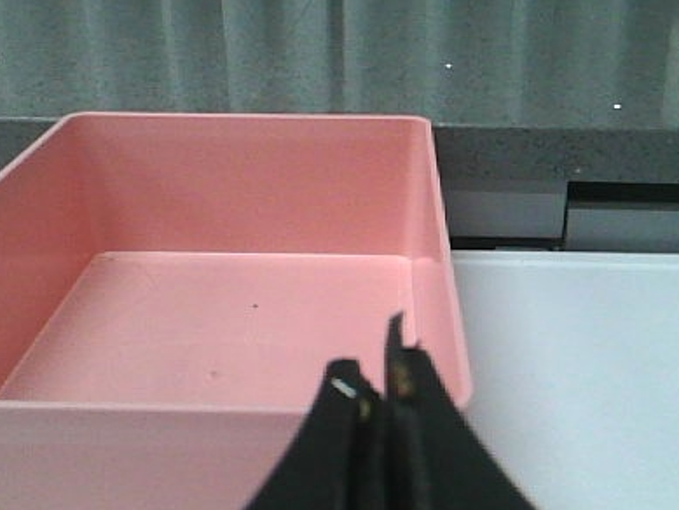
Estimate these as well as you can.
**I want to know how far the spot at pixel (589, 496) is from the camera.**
Around 38.9 centimetres.

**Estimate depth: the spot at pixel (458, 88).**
Around 65.6 centimetres.

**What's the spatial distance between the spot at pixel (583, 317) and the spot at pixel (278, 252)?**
Around 20.8 centimetres.

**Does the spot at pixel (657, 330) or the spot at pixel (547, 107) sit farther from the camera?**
The spot at pixel (547, 107).

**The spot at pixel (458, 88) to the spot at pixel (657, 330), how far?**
Around 24.6 centimetres.

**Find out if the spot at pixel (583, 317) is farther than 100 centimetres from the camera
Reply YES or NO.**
NO.

